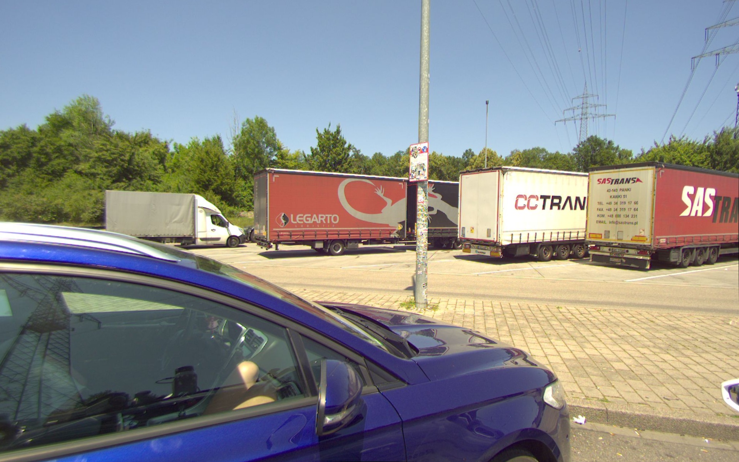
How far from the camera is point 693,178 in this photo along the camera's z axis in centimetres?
1593

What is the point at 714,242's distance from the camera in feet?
57.4

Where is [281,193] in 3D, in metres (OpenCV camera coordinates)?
(-4.21, -1.82, 17.60)

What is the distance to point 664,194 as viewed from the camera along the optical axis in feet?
48.2

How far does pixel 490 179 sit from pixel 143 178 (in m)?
35.0

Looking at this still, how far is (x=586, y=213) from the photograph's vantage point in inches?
643

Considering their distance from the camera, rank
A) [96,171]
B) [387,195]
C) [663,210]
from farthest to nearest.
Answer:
[96,171], [387,195], [663,210]

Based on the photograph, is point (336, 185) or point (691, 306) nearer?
point (691, 306)

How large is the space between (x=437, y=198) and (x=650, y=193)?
10.4m

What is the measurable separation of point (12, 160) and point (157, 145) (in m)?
12.7

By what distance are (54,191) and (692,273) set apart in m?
44.8

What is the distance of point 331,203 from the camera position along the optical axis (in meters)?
18.9

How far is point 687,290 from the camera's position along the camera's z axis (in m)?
9.88

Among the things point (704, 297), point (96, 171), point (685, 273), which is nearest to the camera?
point (704, 297)

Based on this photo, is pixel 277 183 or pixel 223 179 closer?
pixel 277 183

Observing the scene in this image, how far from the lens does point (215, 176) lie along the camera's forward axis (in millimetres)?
36324

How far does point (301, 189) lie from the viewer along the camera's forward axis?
18.0 metres

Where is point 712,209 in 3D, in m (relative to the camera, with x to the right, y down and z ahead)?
(15.26, -1.04, 17.01)

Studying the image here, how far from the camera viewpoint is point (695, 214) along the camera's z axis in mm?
16258

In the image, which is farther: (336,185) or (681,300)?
(336,185)

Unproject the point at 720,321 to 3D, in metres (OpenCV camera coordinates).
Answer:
(5.33, 1.29, 5.80)

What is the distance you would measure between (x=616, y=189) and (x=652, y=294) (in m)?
7.66

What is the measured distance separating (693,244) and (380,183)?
46.8 feet
